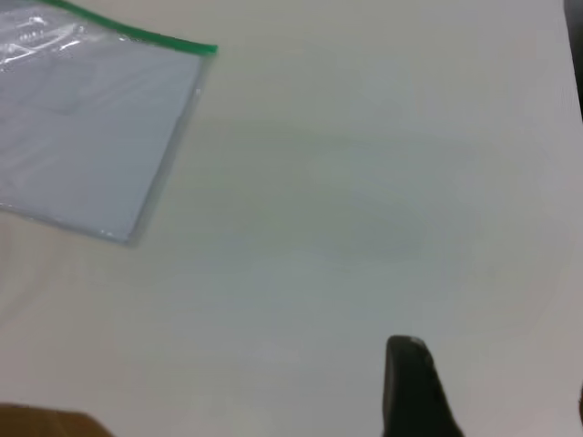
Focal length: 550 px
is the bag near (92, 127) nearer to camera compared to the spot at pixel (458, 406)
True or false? False
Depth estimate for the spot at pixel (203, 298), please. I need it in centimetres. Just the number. 45.2
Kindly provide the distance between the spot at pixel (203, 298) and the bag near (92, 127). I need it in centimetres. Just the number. 19.7
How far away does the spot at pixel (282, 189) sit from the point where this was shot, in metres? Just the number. 0.494
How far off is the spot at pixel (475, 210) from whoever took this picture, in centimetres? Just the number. 49.0
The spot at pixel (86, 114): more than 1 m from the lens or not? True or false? False
